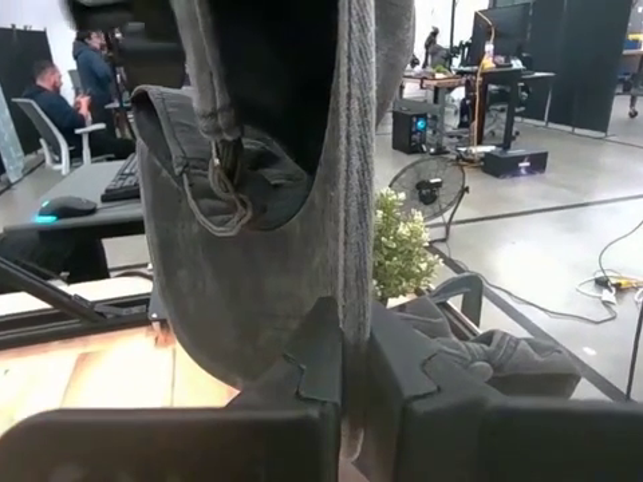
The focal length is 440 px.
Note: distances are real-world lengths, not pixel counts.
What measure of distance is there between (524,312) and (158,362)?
1942mm

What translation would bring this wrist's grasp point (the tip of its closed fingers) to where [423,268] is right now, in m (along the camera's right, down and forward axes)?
(0.116, 0.014, 0.413)

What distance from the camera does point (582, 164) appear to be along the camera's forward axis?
13.902 ft

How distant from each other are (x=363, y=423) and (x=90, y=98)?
3.888 meters

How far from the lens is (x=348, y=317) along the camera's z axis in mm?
88

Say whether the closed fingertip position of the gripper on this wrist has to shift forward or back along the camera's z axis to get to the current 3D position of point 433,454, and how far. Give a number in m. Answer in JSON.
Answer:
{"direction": "back", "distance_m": 0.056}

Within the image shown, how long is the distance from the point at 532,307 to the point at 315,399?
2.349m

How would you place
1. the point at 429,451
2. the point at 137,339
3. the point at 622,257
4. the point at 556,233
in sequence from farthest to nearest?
the point at 556,233
the point at 622,257
the point at 137,339
the point at 429,451

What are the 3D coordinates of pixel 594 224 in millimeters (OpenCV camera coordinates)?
(1857, -114, 3025)

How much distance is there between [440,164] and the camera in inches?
116.25

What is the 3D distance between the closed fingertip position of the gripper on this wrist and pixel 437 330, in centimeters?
32.6

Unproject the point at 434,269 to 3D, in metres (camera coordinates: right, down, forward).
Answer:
(0.139, 0.036, 0.541)

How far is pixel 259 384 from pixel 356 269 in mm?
32

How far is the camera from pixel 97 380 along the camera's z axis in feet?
1.781

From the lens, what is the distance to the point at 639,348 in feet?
5.975

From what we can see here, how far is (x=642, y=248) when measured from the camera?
263.9 cm

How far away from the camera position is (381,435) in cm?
7.4

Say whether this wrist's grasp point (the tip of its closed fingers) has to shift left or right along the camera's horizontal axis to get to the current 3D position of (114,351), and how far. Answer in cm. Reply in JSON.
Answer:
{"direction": "left", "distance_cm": 30.1}

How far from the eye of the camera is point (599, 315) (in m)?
2.058

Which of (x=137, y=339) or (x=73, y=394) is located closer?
(x=73, y=394)

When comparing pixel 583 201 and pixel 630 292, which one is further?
pixel 583 201

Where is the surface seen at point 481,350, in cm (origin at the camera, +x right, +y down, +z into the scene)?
(11.0, 7.5, 30.2)

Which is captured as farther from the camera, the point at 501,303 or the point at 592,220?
the point at 592,220

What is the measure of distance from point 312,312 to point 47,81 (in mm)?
4146

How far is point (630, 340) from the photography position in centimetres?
187.8

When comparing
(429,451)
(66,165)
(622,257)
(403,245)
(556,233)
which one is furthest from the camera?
(66,165)

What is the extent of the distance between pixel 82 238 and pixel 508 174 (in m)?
3.885
